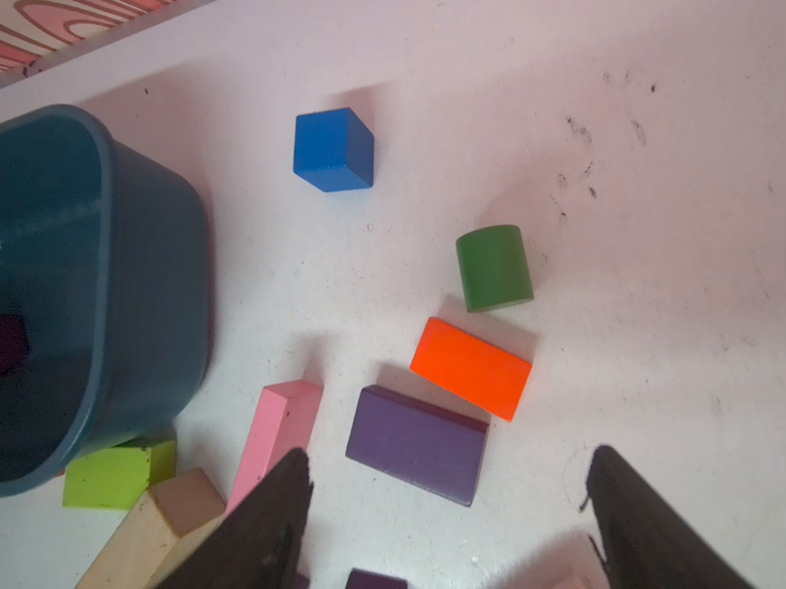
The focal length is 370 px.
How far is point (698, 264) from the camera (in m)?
0.161
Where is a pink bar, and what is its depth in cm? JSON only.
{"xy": [281, 426], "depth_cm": 17.0}
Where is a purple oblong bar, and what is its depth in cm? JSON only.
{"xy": [419, 443], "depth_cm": 16.7}
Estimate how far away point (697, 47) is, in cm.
17.6
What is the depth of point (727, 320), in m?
0.155
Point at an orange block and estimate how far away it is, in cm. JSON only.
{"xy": [472, 368], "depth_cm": 16.6}
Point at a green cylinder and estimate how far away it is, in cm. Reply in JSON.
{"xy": [493, 266], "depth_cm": 15.6}
